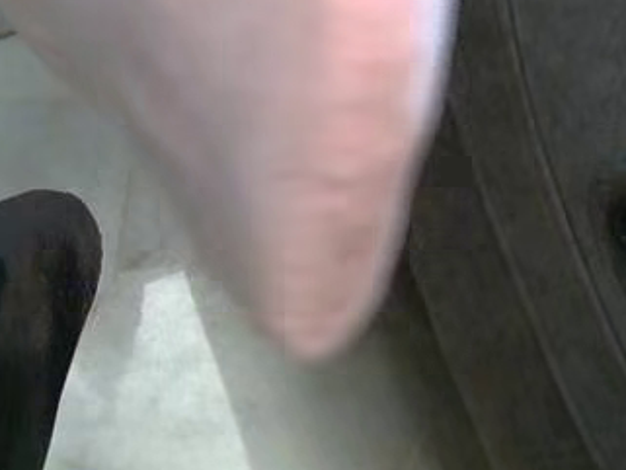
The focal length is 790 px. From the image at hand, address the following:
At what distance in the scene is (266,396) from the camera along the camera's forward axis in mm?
700

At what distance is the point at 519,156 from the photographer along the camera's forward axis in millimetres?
383

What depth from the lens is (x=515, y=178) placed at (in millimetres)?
387

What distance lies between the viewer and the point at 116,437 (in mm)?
649

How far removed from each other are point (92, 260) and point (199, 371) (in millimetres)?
603

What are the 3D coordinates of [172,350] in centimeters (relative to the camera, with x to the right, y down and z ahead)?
(-12.4, 10.0, 68.0)

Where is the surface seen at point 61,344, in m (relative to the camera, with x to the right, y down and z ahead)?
(-0.028, 0.012, 0.084)

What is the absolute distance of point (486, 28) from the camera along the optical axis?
37.7 cm

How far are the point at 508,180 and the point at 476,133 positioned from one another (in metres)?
0.027

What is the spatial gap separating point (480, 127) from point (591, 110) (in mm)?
52

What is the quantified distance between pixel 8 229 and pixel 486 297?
0.370 m

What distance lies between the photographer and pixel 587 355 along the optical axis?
0.387 metres

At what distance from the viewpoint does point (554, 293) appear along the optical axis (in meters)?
0.389

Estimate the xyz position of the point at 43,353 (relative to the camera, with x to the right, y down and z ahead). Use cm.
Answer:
(-2.7, 1.2, 7.6)

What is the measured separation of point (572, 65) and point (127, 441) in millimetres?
468

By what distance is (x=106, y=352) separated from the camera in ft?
2.168

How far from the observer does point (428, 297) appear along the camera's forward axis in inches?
18.64
